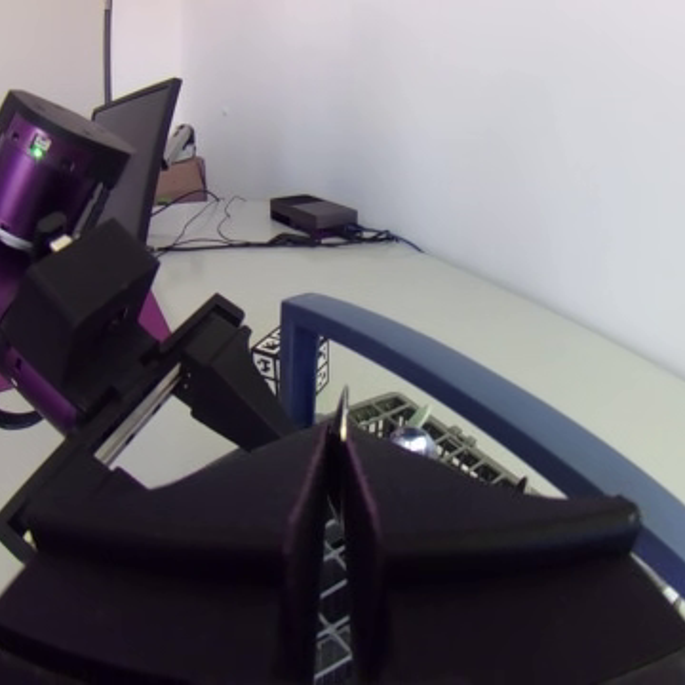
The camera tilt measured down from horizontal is 31 deg.
